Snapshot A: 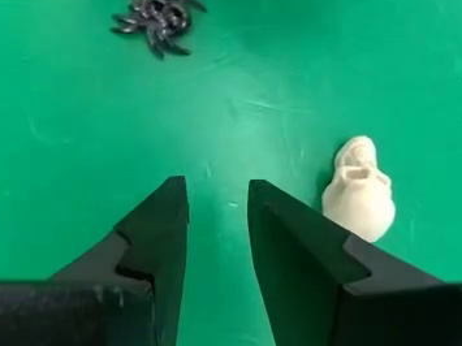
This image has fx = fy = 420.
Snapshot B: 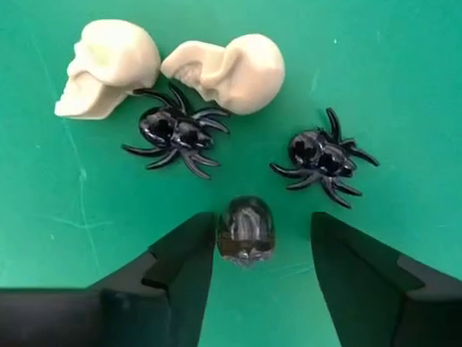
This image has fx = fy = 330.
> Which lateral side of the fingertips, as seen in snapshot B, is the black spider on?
right
